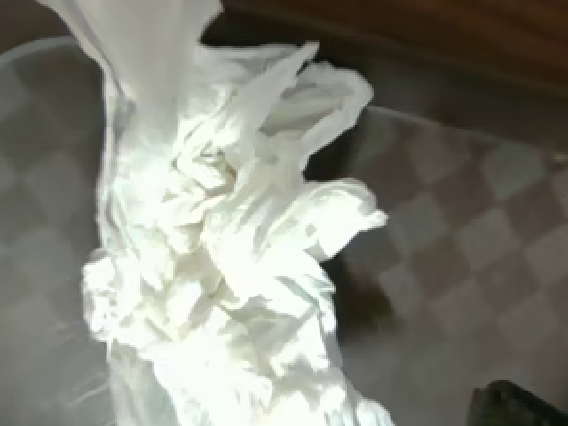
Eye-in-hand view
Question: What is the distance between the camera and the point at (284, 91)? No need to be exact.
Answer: 5 in

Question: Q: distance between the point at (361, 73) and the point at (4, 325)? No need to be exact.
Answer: 4 in

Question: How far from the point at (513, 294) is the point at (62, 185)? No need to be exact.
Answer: 4 in

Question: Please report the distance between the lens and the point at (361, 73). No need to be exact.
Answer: 5 in

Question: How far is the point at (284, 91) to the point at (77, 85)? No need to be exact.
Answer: 2 in

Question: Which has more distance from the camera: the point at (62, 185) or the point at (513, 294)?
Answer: the point at (513, 294)

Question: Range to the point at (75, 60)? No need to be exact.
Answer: 5 in

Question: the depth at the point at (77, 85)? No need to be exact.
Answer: 5 in

